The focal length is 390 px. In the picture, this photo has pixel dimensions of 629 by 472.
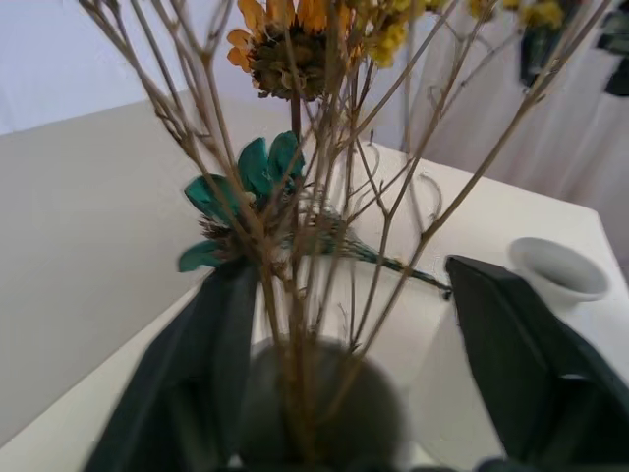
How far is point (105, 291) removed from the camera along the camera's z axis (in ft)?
1.080

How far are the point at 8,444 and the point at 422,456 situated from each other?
0.251 meters

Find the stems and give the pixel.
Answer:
[294, 296]

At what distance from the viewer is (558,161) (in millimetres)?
1081

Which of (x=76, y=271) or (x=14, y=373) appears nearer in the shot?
(x=14, y=373)

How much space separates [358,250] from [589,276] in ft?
0.812

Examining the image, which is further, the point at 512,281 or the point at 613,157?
the point at 613,157

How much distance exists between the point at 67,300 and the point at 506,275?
1.123ft

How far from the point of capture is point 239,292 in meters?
0.083

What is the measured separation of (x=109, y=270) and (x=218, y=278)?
31.4 cm

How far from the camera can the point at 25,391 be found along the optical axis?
0.819 ft

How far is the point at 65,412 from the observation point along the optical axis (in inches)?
9.56

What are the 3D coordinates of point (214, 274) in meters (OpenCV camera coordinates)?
(-0.023, 0.008, 0.087)

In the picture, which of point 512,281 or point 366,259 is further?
point 366,259

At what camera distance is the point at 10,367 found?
0.857 feet

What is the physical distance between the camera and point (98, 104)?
0.650m

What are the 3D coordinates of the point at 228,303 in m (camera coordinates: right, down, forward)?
(-0.018, 0.013, 0.078)

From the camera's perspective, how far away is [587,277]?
206mm
